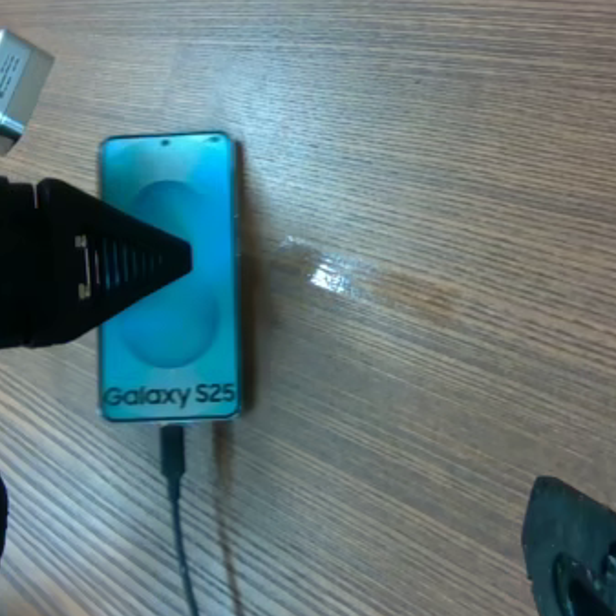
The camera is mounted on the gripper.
<question>I need to line up with the phone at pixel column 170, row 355. How far sideways?
[A] 45 millimetres to the left [B] 45 millimetres to the right</question>
<answer>[A]</answer>
<question>Question for the scene: gripper goes 300 millimetres ahead in its facing direction — is the phone still beyond it?
[A] No [B] Yes</question>
<answer>[A]</answer>
